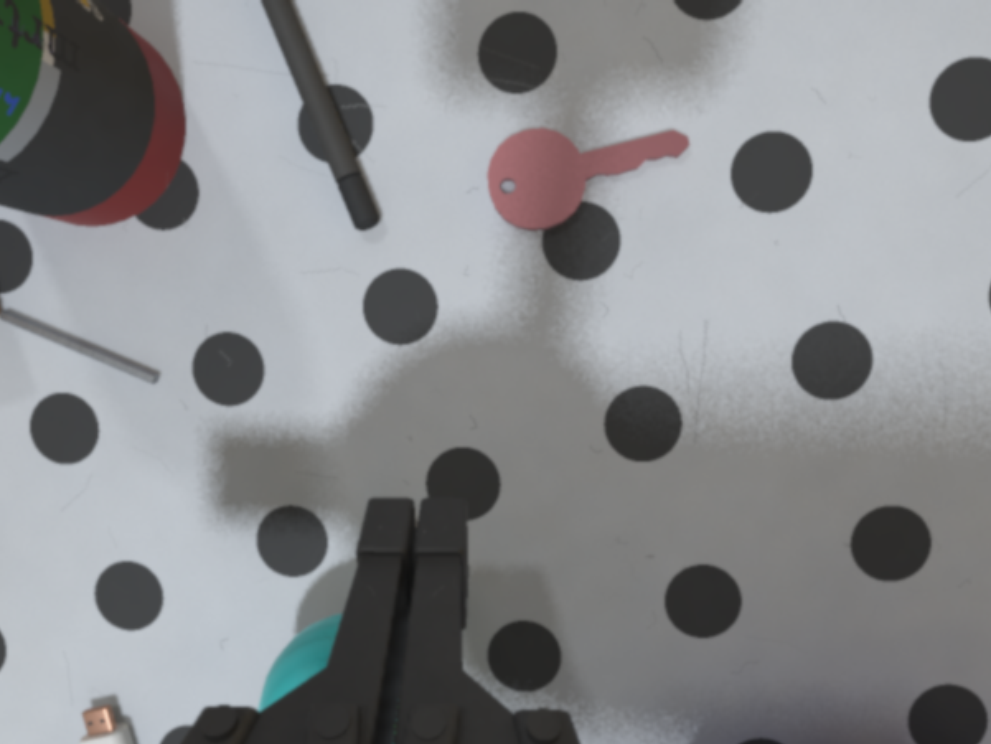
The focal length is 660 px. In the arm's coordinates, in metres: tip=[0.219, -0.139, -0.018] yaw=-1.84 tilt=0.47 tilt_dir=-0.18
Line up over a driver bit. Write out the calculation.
Driver bit: pixel (79, 347)
Going straight down, the gripper lands at: (445, 491)
Offset right in the picture ≈ -0.098 m
Offset up in the picture ≈ 0.038 m
Picture right, in the arm's axes = (cos(yaw), sin(yaw)) = (cos(-1.84), sin(-1.84)) = (-0.266, -0.964)
Picture up, in the arm's axes = (-sin(yaw), cos(yaw)) = (0.964, -0.266)
Move = offset right × picture right + offset up × picture up = -0.098 × (-0.266, -0.964) + 0.038 × (0.964, -0.266) = (0.063, 0.084) m
Goal = tip + move = (0.219, -0.139) + (0.063, 0.084) = (0.282, -0.055) m
Distance to move = √(0.063² + 0.084²) = 0.105 m
Lined up already (within 0.02 m)? 0.105 ≥ 0.02, so no
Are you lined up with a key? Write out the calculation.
Key: pixel (563, 172)
Going straight down, the gripper lands at: (445, 491)
Offset right in the picture ≈ 0.031 m
Offset up in the picture ≈ 0.081 m
Picture right, in the arm's axes = (cos(yaw), sin(yaw)) = (cos(-1.84), sin(-1.84)) = (-0.266, -0.964)
Picture up, in the arm's axes = (-sin(yaw), cos(yaw)) = (0.964, -0.266)
Move = offset right × picture right + offset up × picture up = 0.031 × (-0.266, -0.964) + 0.081 × (0.964, -0.266) = (0.070, -0.051) m
Goal = tip + move = (0.219, -0.139) + (0.070, -0.051) = (0.289, -0.190) m
Distance to move = √(0.070² + (-0.051)²) = 0.087 m
Lined up (within 0.02 m)? 0.087 ≥ 0.02, so no
